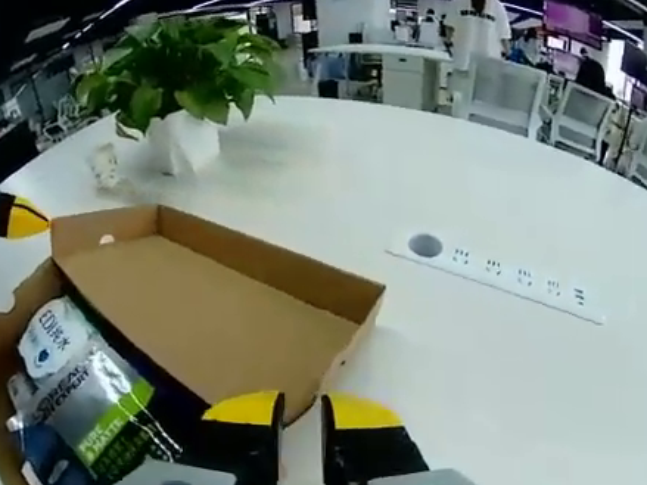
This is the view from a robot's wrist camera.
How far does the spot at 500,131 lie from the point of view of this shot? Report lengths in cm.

Roughly 70.2 cm

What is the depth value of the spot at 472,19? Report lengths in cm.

Roughly 168.2 cm

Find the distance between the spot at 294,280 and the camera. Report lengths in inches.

Roughly 11.2 in

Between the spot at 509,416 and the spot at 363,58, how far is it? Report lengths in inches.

Roughly 170.6 in

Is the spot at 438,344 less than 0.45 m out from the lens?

Yes

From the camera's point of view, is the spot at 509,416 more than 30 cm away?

No

